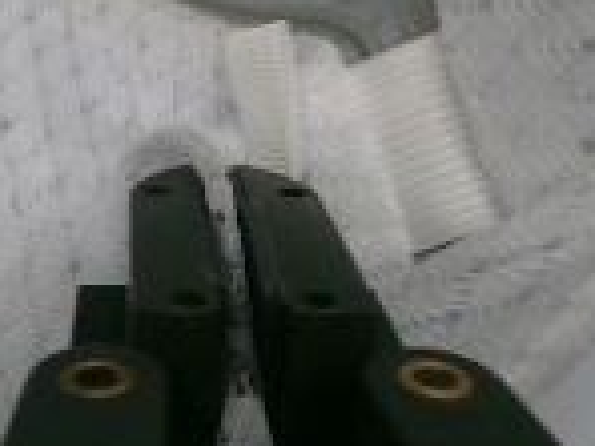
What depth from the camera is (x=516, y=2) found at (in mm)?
126

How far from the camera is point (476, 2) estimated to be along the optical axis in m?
0.130

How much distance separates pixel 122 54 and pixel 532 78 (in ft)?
0.212

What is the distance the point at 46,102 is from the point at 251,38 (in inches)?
1.41

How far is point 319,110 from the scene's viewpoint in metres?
0.126

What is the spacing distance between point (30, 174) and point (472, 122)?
0.065 meters

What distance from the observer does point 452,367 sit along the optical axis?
0.074 meters

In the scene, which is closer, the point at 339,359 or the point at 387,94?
the point at 339,359

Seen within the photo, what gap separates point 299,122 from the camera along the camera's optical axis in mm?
123

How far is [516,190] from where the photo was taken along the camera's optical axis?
0.118 m

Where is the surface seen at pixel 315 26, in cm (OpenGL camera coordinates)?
(0.3, 3.5, -15.6)

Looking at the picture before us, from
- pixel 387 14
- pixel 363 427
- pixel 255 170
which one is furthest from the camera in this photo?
pixel 387 14

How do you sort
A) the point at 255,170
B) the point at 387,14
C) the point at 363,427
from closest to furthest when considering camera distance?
the point at 363,427
the point at 255,170
the point at 387,14

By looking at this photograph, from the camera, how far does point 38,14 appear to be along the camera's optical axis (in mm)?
144

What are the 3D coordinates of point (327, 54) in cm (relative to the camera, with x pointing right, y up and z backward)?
(0.4, 2.5, -13.3)

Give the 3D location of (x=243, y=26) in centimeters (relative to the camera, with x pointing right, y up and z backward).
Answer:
(-1.0, 3.4, -15.1)

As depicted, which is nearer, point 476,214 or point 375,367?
point 375,367

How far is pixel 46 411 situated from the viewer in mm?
64

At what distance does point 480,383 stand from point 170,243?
0.111ft

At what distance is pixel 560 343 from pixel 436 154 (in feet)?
0.095

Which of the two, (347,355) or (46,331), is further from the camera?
(46,331)

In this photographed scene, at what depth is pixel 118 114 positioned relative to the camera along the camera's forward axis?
140 millimetres

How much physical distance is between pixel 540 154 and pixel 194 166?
1.82 inches
